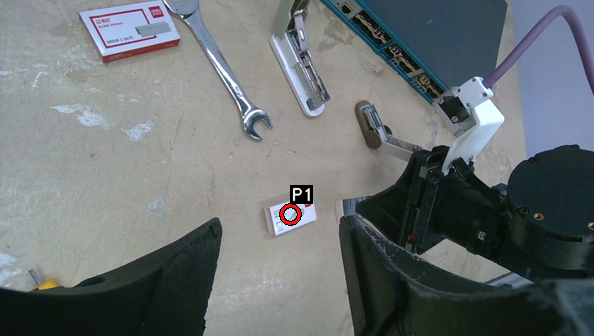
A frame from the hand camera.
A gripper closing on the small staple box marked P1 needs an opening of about 30 mm.
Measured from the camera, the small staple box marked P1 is 322 mm away.
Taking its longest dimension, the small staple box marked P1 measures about 56 mm.
